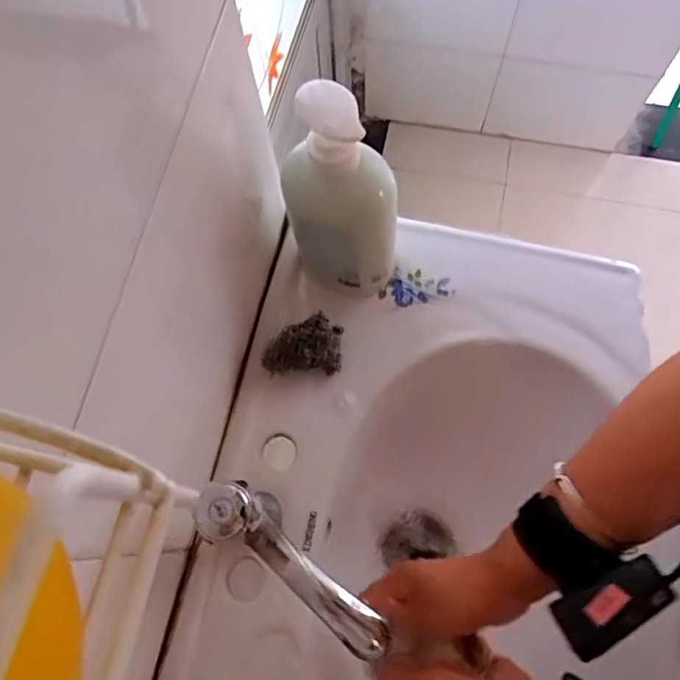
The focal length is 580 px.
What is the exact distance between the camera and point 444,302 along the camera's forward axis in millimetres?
545

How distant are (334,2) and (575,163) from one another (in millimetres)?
678

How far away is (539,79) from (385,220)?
1.044 meters

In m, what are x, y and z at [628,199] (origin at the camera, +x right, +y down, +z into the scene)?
(0.688, -0.335, 1.375)

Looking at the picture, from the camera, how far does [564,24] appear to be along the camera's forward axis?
1141mm

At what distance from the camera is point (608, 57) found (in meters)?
1.196

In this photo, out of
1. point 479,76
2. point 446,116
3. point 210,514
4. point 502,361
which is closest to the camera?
point 210,514

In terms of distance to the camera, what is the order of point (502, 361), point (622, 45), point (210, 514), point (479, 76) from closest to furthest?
point (210, 514), point (502, 361), point (622, 45), point (479, 76)

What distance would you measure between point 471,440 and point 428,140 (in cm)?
114.3

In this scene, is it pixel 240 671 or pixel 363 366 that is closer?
pixel 240 671

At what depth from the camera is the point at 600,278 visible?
1.783 ft

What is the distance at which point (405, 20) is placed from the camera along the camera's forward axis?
1.210 meters

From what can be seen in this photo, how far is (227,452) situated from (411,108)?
118.0 cm

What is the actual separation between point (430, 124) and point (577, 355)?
3.558 feet

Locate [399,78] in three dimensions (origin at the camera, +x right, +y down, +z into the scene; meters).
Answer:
(0.139, -0.616, 1.355)

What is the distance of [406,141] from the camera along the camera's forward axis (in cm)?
151.6

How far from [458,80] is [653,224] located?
0.586 m

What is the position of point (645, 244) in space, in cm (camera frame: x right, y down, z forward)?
(76.1, -23.8, 143.6)

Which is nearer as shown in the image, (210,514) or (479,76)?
(210,514)

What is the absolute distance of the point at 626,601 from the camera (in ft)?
1.109

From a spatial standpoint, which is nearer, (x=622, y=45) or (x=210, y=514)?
(x=210, y=514)

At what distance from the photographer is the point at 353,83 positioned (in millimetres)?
1409

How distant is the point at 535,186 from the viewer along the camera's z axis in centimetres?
139.8
